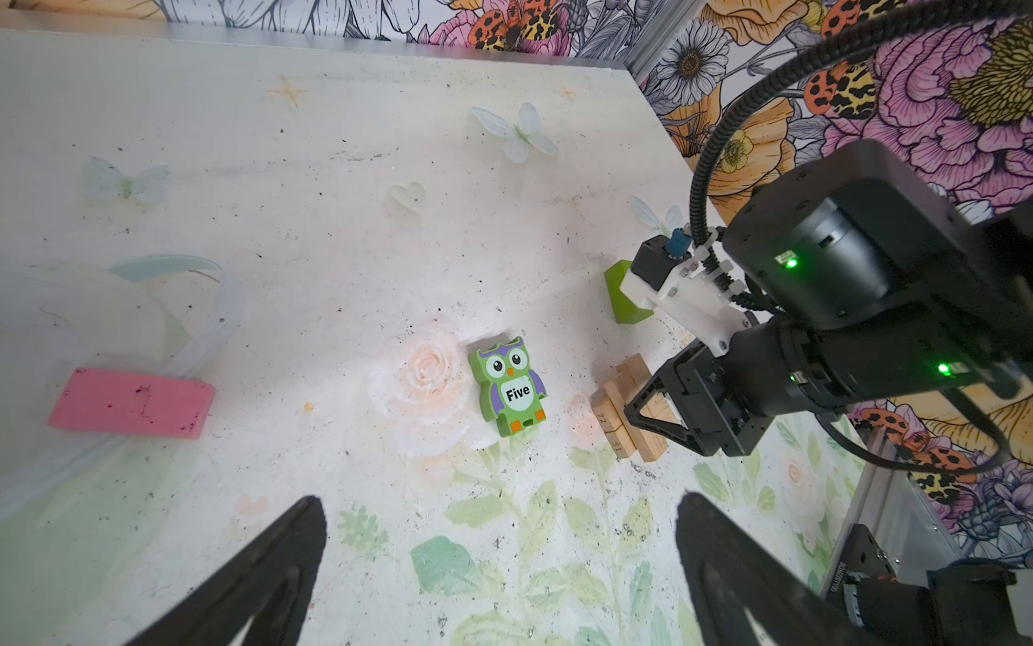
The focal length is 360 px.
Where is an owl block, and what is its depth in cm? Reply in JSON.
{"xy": [511, 384], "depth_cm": 29.9}
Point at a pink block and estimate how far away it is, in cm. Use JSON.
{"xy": [109, 402], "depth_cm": 19.3}
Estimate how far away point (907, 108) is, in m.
0.478
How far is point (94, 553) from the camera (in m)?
0.182
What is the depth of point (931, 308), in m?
0.164
